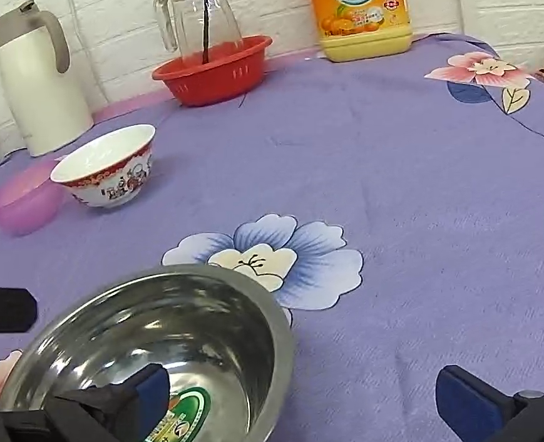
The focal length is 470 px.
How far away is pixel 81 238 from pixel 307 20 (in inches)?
21.56

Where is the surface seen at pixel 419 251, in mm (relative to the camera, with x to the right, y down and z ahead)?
(86, 17, 264)

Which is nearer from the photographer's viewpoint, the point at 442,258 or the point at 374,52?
the point at 442,258

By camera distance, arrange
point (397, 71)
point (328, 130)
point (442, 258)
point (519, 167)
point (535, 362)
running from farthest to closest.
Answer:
point (397, 71) > point (328, 130) > point (519, 167) > point (442, 258) > point (535, 362)

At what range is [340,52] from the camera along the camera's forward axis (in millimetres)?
671

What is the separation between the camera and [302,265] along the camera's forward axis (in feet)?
0.93

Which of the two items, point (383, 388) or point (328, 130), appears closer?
point (383, 388)

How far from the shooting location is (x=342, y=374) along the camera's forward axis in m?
0.20

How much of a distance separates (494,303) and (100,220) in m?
0.35

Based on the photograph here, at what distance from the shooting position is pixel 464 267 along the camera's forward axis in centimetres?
24.0

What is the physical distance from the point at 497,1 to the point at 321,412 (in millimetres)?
796

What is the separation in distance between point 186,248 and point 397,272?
0.512 feet

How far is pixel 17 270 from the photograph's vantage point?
389 millimetres

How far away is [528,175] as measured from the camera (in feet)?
0.98

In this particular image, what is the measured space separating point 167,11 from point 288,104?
230 mm

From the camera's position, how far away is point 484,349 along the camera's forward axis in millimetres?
191

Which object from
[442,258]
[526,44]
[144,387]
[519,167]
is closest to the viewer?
[144,387]

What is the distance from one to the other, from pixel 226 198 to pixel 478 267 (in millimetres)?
216

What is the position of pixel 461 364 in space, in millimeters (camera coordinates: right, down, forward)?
(84, 63, 189)

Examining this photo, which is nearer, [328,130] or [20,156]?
[328,130]

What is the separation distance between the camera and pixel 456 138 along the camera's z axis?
369mm

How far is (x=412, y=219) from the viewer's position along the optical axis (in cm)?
29.1

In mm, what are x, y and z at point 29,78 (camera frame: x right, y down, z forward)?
(-397, -237, 665)
